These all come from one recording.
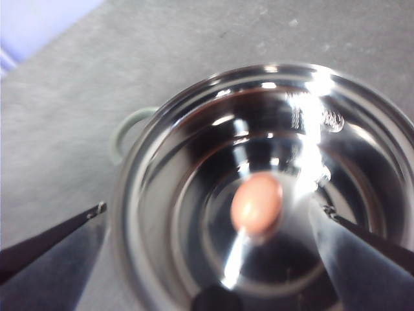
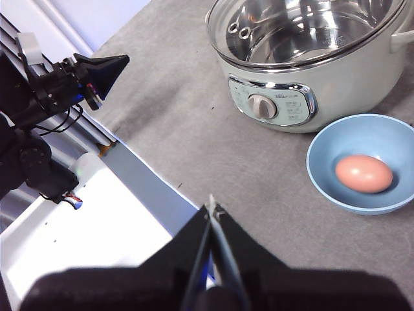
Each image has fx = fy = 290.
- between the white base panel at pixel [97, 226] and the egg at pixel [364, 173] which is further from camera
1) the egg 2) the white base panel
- 2
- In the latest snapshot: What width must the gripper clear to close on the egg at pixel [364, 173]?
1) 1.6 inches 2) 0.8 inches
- 1
